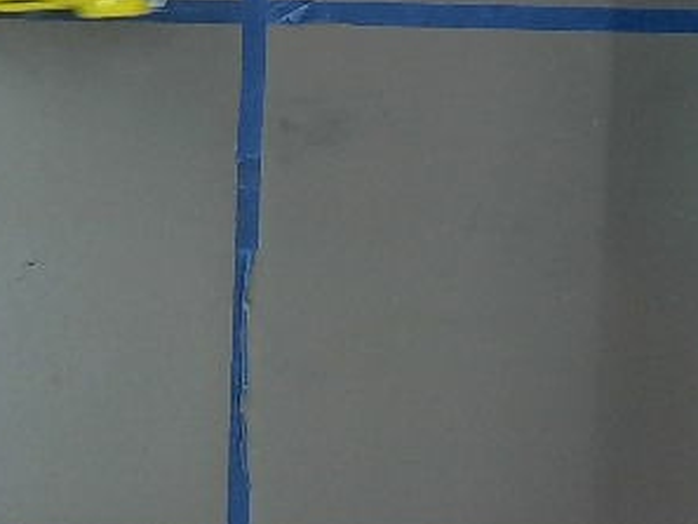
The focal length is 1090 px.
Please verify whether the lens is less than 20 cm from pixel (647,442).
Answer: No
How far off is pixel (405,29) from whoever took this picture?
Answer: ~45.8 cm
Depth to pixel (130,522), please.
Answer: ~49.7 cm
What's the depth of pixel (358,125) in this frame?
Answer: ~46.5 cm
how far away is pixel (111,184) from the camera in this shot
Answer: ~46.2 cm
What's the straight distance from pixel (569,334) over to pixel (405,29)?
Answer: ~15.4 cm
